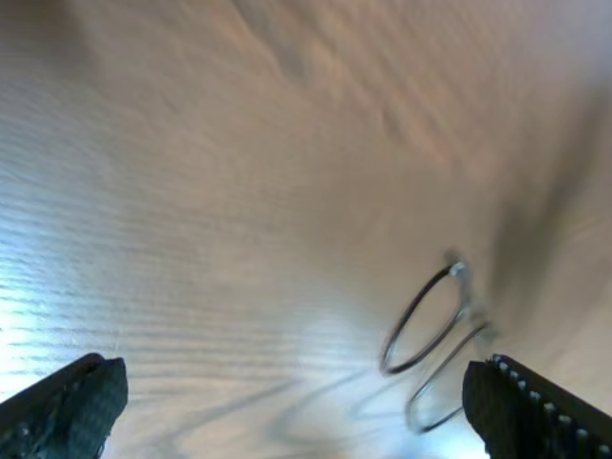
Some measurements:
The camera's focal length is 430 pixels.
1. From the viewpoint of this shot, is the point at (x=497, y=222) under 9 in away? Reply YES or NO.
NO
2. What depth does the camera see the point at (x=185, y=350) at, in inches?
9.0 in
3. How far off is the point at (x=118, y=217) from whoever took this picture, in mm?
174 mm
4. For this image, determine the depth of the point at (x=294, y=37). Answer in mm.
190 mm
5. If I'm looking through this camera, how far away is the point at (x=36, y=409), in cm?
6.8 cm
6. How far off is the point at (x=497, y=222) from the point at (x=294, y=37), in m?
0.303 m
